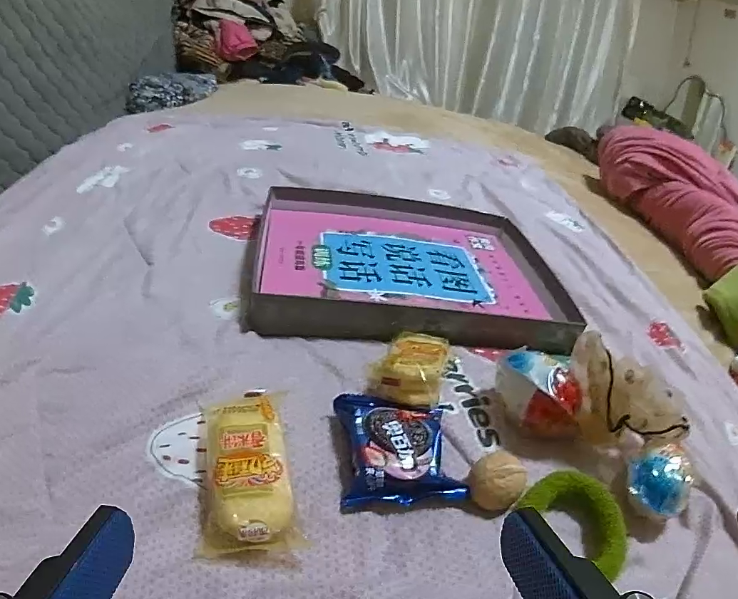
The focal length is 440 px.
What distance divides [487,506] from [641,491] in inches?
4.09

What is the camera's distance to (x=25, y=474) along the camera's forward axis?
175mm

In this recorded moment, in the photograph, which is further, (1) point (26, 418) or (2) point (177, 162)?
(2) point (177, 162)

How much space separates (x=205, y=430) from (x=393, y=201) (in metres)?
0.380

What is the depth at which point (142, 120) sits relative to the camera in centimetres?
80.7

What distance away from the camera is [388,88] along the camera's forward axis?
7.689ft

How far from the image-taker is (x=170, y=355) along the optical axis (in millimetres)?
284

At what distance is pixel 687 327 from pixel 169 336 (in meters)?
0.642

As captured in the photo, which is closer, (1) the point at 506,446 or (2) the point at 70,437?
(2) the point at 70,437

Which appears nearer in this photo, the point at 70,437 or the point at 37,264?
the point at 70,437

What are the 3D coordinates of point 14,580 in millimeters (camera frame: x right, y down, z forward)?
(-167, 125, 124)

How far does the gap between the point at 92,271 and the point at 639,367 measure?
0.446 meters

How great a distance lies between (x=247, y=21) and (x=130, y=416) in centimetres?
195.4

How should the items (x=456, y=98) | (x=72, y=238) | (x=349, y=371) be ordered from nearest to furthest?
(x=349, y=371), (x=72, y=238), (x=456, y=98)

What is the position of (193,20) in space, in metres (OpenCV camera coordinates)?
(-0.690, -1.255, 1.521)

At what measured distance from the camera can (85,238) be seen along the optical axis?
394 millimetres

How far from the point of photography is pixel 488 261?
1.657ft

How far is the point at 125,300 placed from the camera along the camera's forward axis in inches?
12.73

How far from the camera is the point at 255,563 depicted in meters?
0.174

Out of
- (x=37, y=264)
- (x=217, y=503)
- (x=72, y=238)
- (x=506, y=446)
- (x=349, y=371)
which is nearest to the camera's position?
(x=217, y=503)

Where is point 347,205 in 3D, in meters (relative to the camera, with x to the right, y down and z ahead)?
(-0.024, -0.115, 0.529)

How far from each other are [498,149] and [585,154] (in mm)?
823

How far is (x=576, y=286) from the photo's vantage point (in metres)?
0.500
